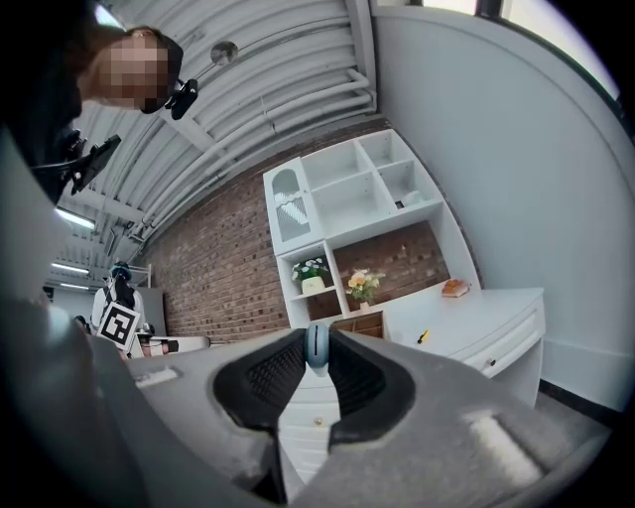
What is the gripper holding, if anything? It is holding a small, rounded, blue-grey object between its fingers.
Which one is more in the foreground, the surface at <262, 145> or the surface at <277, 118>? Reply in plain English. Pretty sure it's the surface at <277, 118>.
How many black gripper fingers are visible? Two fingers
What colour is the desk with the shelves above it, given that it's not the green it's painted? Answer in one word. White
If I'm looking through this camera, how far away is the spot @ <359, 323>? Reply in plain English. Roughly 47.2 centimeters.
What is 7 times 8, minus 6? 50
